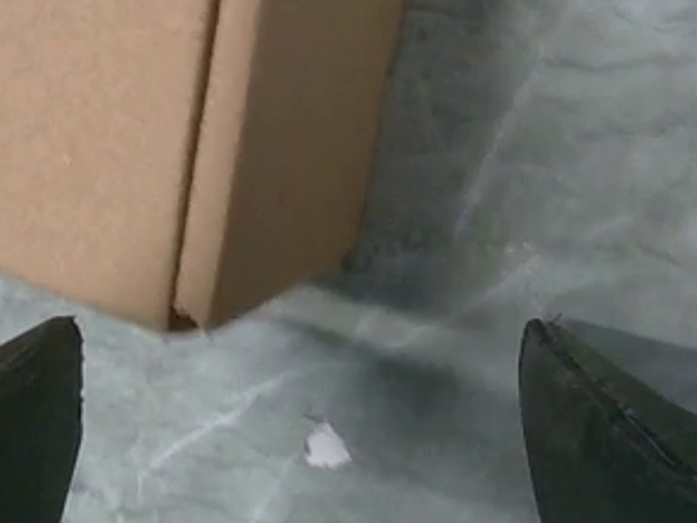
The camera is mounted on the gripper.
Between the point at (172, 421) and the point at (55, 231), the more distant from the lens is the point at (172, 421).
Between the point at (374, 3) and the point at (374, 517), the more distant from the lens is the point at (374, 517).
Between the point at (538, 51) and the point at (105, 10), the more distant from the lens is the point at (538, 51).
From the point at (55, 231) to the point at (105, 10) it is thirty millimetres.
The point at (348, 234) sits one hundred fifty-eight millimetres from the camera.
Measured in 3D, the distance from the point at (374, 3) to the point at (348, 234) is thirty-nine millimetres.
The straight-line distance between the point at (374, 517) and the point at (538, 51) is ninety millimetres.
